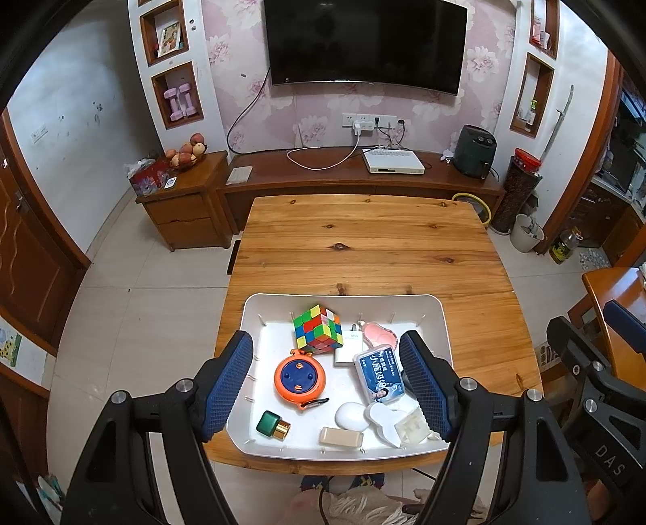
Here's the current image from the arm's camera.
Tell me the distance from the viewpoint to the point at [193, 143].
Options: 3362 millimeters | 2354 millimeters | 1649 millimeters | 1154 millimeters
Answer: 1154 millimeters
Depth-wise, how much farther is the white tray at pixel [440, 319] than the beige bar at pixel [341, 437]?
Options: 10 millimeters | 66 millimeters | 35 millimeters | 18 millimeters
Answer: 66 millimeters
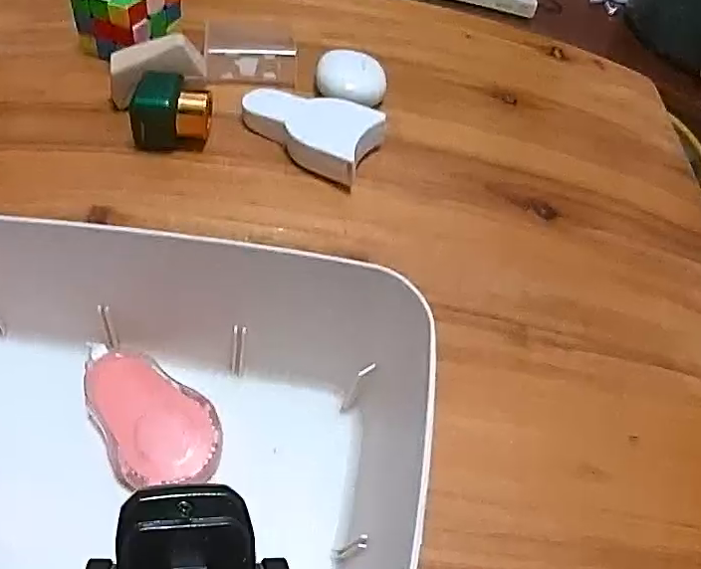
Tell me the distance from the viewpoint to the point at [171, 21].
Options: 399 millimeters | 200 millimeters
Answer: 399 millimeters
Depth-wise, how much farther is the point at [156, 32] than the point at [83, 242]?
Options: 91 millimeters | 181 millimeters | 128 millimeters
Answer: 181 millimeters
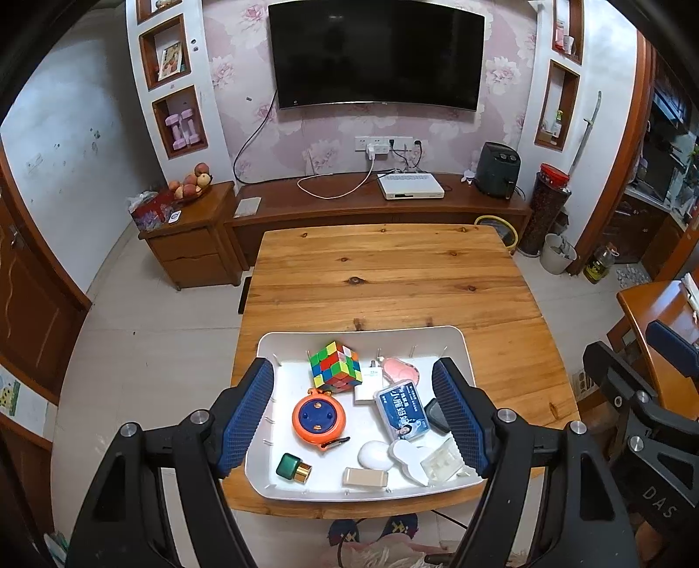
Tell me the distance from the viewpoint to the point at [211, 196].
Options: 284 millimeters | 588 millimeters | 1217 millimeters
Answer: 1217 millimeters
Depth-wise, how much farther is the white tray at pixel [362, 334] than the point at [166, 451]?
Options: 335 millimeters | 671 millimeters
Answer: 335 millimeters
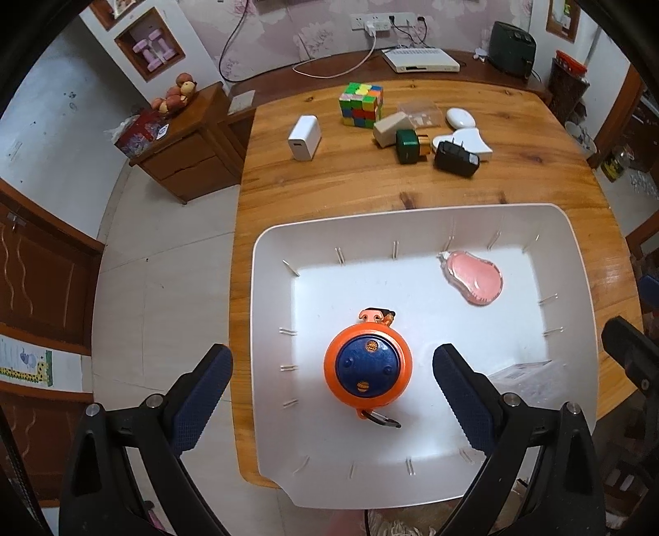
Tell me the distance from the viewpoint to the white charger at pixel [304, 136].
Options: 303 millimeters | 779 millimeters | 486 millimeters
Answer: 303 millimeters
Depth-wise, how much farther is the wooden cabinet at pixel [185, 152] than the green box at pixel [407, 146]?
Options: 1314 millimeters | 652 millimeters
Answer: 652 millimeters
